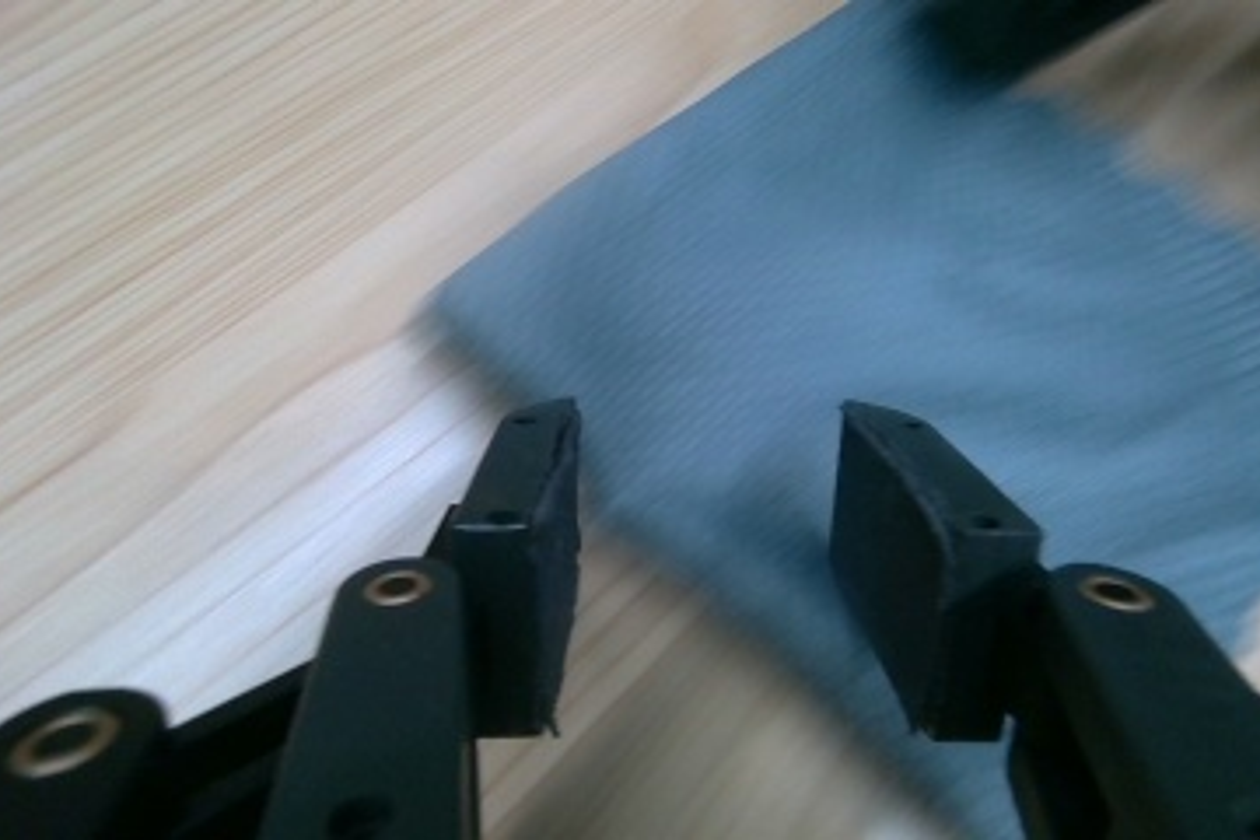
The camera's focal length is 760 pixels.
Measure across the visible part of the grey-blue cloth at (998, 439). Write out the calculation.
True span: about 12.1 cm
Edge pixels: (645, 137), (1233, 641)
Apparent span = sqrt((1233 - 645)^2 + (641 - 137)^2) = 774 px
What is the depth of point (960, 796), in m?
0.087
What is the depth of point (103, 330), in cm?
11.9
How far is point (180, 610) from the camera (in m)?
0.103
